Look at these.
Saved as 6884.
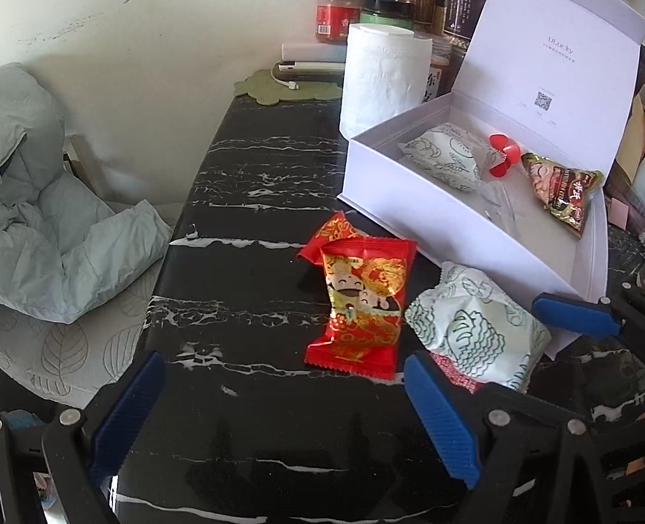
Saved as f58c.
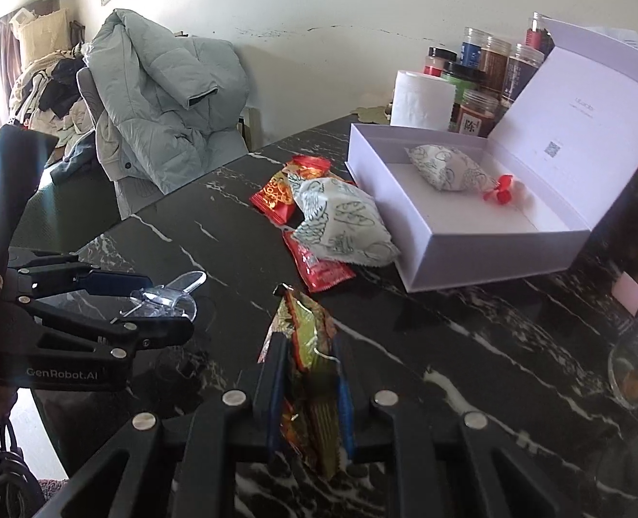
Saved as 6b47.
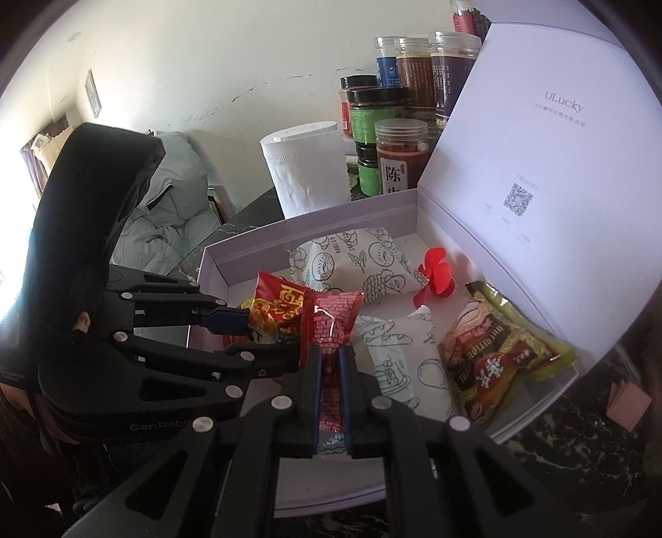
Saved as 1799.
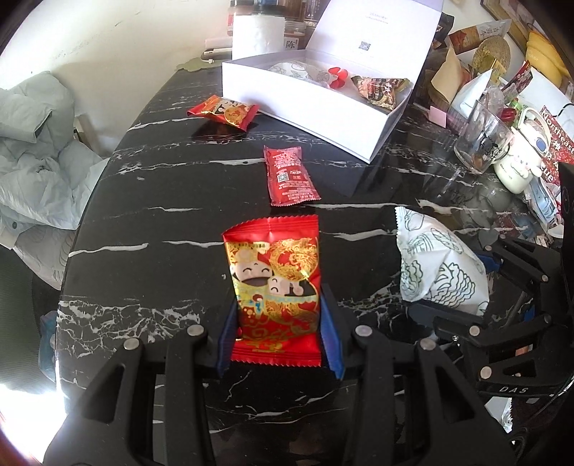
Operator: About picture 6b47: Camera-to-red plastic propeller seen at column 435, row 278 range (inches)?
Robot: 7.3 in
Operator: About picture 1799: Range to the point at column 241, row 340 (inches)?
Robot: 4.0 in
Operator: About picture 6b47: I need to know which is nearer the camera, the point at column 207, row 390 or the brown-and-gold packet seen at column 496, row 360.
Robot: the point at column 207, row 390
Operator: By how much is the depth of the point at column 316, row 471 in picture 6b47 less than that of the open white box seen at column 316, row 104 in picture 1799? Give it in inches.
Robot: 2.8 in
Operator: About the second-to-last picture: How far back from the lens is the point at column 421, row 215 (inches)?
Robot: 9.6 in
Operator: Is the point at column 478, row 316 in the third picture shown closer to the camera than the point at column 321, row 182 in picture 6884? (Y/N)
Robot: Y
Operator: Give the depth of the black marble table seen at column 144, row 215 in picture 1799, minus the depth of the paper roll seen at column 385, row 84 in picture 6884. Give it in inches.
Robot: -4.2 in
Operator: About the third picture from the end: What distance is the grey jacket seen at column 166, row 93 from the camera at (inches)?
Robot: 25.4 in
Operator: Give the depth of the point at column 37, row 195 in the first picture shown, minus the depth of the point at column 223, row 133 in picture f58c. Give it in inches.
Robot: -16.7 in
